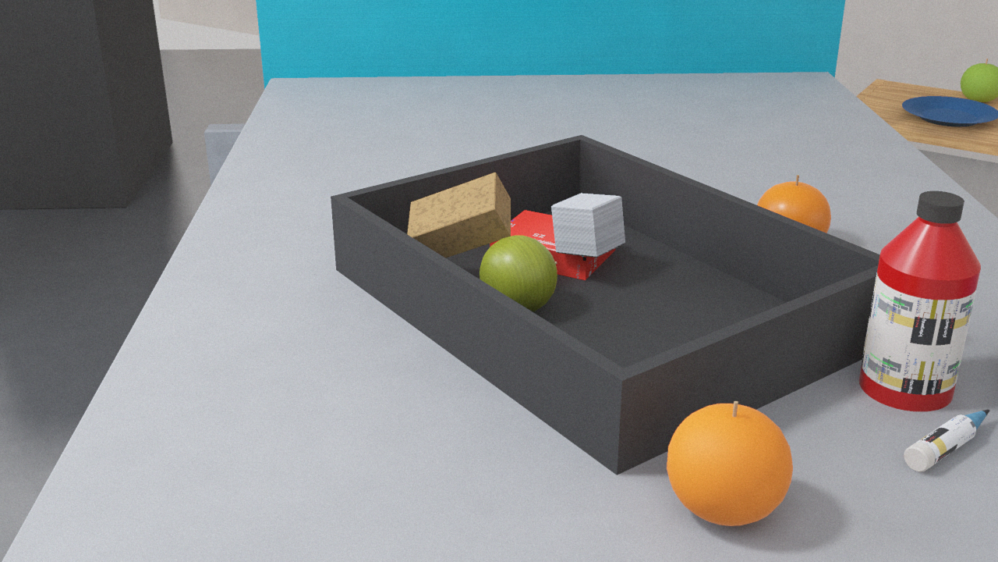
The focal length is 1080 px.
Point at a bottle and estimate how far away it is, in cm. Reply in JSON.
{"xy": [921, 309], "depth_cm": 77.0}
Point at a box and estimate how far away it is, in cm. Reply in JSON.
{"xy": [462, 216], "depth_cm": 91.8}
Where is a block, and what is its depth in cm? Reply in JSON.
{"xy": [588, 225], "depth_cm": 95.4}
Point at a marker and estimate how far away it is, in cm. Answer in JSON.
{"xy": [943, 441], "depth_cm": 74.2}
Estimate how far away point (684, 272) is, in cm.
101.3
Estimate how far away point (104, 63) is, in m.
3.224
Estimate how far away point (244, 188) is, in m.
1.217
